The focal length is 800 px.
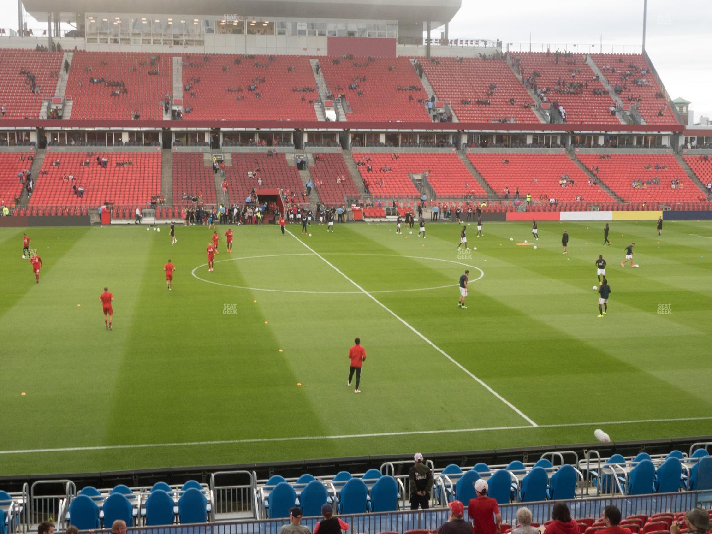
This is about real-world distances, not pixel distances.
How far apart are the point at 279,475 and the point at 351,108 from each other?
217 ft

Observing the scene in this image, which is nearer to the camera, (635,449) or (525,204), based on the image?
(635,449)

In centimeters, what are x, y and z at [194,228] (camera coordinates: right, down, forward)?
(-1161, -273, 5748)

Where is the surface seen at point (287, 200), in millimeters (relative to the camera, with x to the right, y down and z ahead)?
(-5585, -5467, 65780)

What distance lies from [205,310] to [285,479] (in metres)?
16.0

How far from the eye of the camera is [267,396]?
19.0m

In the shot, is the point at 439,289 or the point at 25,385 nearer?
the point at 25,385

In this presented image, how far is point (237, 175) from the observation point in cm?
6894

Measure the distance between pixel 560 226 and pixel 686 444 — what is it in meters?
47.3

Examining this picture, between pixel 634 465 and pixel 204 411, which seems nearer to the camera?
pixel 634 465

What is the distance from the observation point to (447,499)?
1273 centimetres

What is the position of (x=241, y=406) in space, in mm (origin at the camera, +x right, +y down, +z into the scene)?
(-2616, 3172, 18282)

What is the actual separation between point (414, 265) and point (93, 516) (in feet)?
95.8

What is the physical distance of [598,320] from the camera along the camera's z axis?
2714 cm

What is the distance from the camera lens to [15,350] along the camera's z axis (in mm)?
22725

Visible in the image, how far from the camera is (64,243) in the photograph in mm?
47553

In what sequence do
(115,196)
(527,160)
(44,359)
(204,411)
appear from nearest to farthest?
1. (204,411)
2. (44,359)
3. (115,196)
4. (527,160)

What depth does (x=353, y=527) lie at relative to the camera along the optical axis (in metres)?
10.5

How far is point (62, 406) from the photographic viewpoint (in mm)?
18064

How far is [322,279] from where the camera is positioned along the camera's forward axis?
35.1 meters

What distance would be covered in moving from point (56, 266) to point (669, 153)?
207 ft

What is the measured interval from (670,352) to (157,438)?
14711mm

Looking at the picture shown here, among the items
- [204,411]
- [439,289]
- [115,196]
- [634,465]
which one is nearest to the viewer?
[634,465]
